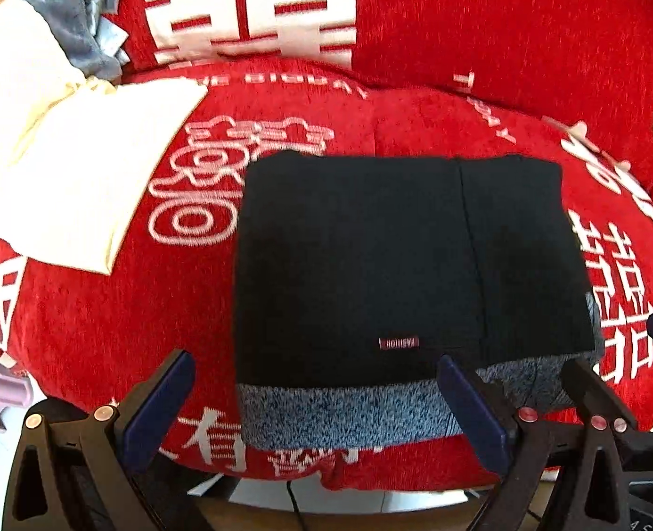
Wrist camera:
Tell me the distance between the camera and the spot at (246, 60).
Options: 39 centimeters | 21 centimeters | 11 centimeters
39 centimeters
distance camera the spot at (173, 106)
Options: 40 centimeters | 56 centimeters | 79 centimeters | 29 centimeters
29 centimeters
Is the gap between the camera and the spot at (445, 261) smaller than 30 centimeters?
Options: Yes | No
Yes
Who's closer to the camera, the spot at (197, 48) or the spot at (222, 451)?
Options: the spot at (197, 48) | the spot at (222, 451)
the spot at (222, 451)
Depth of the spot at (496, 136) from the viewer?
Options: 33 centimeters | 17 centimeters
33 centimeters
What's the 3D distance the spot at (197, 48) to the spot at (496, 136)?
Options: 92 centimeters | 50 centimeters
50 centimeters
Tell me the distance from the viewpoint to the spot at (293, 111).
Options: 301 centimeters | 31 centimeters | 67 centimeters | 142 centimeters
31 centimeters
